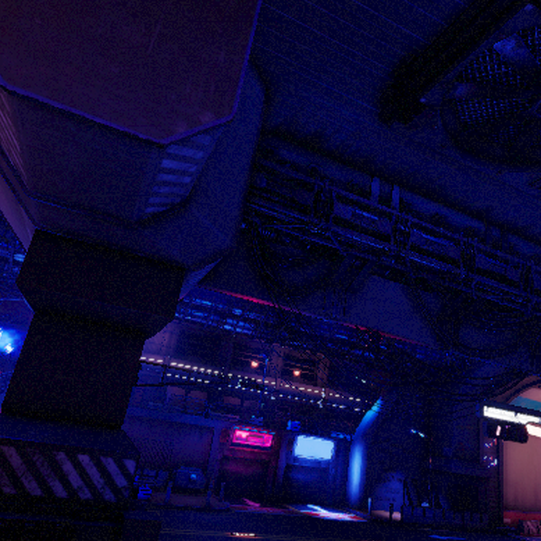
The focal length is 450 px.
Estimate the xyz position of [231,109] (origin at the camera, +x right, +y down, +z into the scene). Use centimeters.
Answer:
(-49, -211, 587)

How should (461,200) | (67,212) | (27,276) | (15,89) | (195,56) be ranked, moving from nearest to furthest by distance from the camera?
(15,89) < (195,56) < (67,212) < (27,276) < (461,200)

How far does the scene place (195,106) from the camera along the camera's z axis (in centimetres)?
568

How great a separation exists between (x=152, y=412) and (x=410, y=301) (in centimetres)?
2135

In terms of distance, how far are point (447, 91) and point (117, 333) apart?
28.6ft

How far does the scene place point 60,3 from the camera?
17.6 ft

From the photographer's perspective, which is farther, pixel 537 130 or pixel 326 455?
pixel 326 455

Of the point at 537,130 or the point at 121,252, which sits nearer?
the point at 121,252

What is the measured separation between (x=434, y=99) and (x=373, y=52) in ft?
6.06

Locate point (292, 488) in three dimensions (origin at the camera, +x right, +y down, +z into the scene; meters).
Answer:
(1.81, 16.72, 34.02)

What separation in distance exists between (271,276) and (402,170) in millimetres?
5334

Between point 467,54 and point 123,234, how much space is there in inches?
287

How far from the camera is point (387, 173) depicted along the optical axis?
46.6 ft

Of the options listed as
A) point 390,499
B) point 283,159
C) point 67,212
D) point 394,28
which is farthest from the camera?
point 390,499

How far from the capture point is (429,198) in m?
15.1

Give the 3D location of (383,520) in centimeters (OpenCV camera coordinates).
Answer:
(754, 1657, 2904)

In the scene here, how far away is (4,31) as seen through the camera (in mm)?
5020

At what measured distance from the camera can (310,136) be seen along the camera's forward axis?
13.2 meters

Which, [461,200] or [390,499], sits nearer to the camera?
[461,200]

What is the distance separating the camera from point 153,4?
5833mm

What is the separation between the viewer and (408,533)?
2686 centimetres

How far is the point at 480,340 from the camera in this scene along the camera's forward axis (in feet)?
57.5

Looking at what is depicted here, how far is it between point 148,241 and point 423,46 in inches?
284
